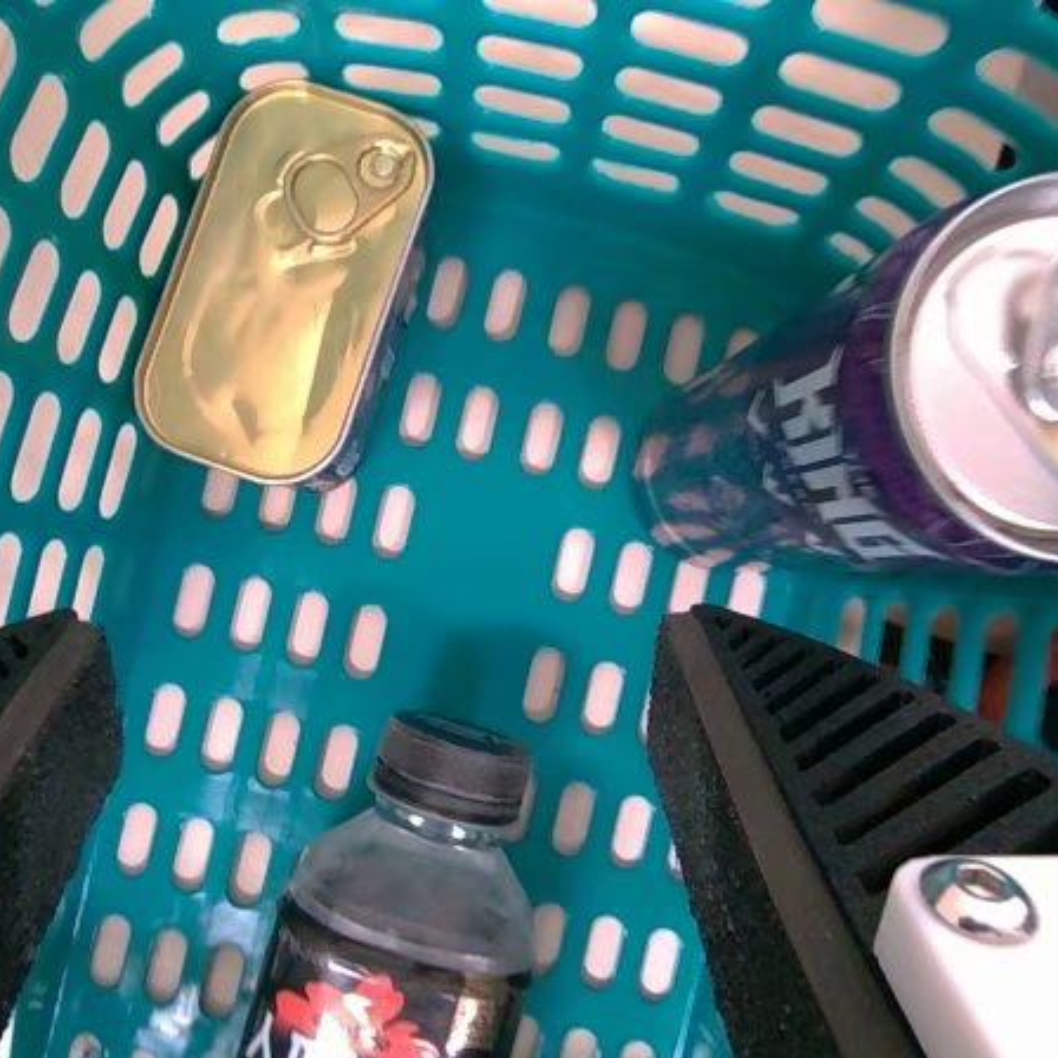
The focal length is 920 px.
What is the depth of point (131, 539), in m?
0.262
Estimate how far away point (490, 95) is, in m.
0.237
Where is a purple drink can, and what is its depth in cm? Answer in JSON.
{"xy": [941, 381], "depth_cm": 13.1}
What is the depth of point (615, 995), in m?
0.279
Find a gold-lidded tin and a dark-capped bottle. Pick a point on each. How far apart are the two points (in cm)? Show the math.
Gold-lidded tin: pixel (284, 284), depth ≈ 23.4 cm
Dark-capped bottle: pixel (376, 1004), depth ≈ 20.9 cm
Gap across the image ≈ 17.3 cm
Depth gap = 23.4 - 20.9 = 2.5 cm
Distance = √(gap across the image² + depth gap²) = √(17.3² + 2.5²) = 17.5 cm
